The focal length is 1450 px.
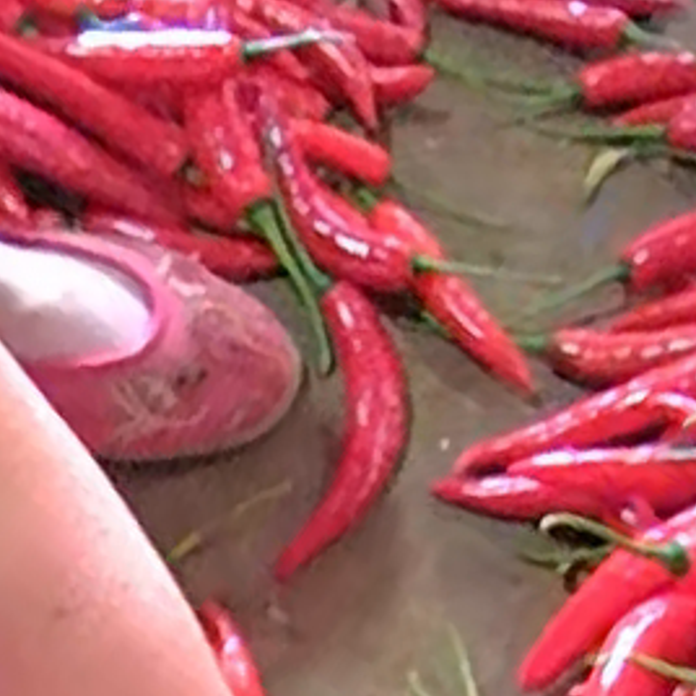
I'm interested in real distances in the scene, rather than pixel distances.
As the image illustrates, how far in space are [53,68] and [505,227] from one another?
0.666 ft

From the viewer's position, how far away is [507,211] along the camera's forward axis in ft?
2.055

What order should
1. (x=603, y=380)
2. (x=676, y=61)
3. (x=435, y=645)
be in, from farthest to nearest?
(x=676, y=61) → (x=603, y=380) → (x=435, y=645)

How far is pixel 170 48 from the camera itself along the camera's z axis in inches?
24.43

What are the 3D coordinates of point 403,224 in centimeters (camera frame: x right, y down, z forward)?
(2.3, -5.1, 59.7)

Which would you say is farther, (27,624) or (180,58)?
(180,58)

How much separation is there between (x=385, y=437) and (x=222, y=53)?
0.606 feet

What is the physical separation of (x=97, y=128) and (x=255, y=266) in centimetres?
8.8

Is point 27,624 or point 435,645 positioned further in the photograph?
point 435,645

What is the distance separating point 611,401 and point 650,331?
0.148 ft

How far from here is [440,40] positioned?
0.696 meters

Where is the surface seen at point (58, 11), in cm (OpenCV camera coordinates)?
(-12.6, -14.7, 63.2)

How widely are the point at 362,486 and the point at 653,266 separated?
0.153 metres

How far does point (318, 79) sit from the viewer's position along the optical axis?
653 mm

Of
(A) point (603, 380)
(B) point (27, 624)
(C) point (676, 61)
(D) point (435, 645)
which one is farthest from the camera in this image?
(C) point (676, 61)

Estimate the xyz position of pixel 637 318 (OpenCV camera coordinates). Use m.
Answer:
(0.116, -0.012, 0.578)

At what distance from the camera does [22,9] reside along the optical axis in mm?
627

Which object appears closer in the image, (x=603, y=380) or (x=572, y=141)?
(x=603, y=380)

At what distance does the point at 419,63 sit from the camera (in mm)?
680

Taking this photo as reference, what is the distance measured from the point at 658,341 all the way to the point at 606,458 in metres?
0.082

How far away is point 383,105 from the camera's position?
65.7 centimetres

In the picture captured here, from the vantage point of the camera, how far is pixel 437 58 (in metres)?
0.692

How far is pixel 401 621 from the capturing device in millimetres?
510
